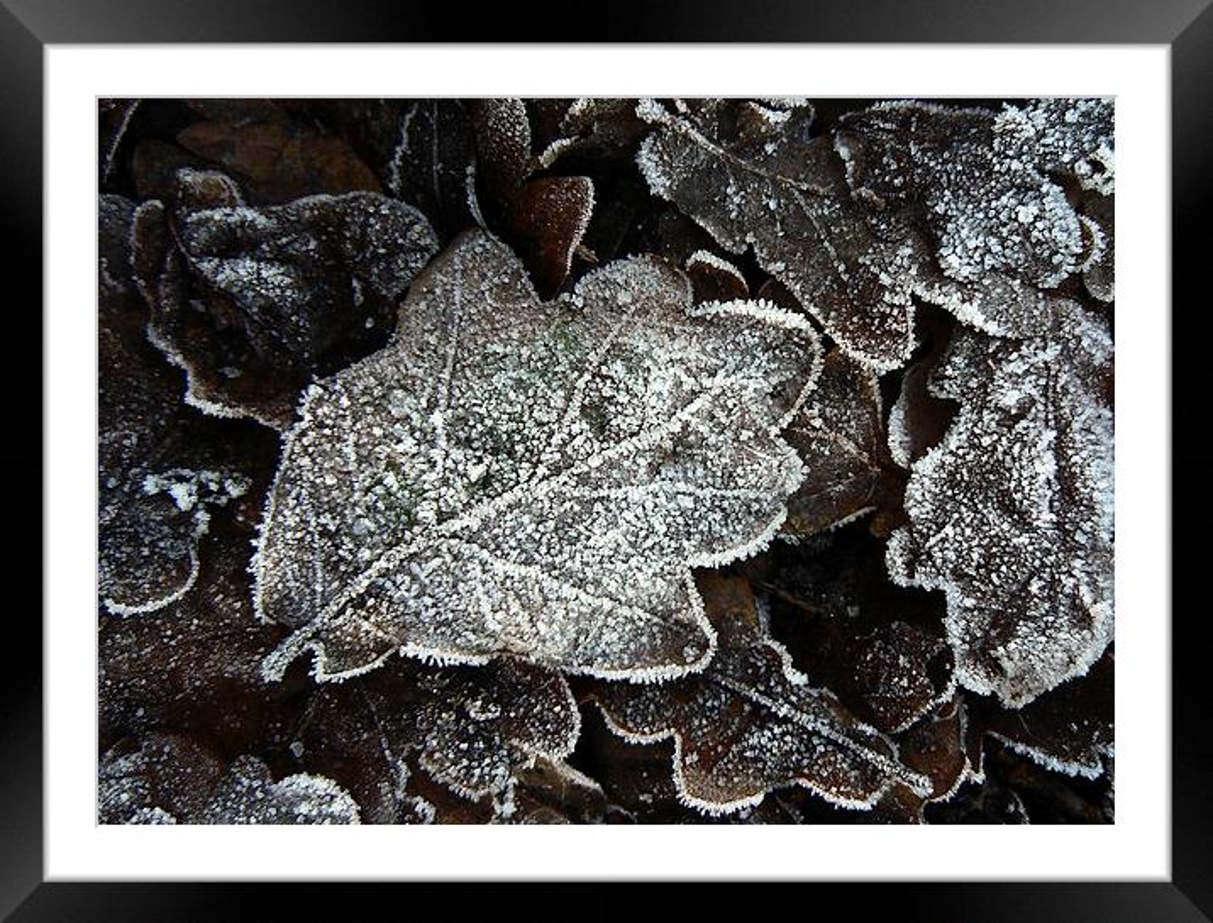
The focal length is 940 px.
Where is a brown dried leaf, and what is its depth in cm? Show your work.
Pixel: (753, 720)
Endpoints: (600, 683), (922, 784)
Size in the image = √((922 − 600)² + (784 − 683)²) = 337 px
Actual size ≈ 4.9 cm
Distance from the camera = focal length × actual size / size in the image = 940 × 4.9 / 337 = 13.7 cm
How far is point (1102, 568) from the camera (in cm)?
13.4
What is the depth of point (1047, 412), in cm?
13.4
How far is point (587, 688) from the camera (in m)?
0.14
